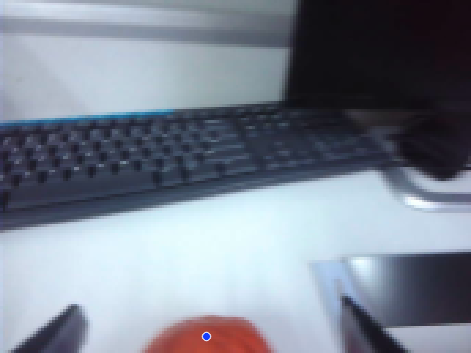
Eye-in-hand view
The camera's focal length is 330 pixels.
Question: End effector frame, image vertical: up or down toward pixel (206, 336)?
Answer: down

